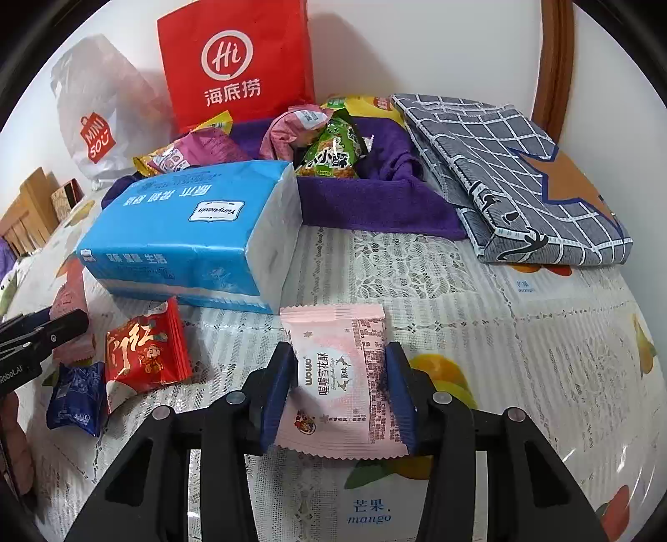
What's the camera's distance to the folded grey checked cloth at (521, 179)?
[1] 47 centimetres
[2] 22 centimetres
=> 2
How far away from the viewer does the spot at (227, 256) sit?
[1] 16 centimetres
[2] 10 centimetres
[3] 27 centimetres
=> 2
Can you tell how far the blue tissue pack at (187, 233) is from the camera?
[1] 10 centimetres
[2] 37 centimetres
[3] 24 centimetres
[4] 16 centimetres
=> 1
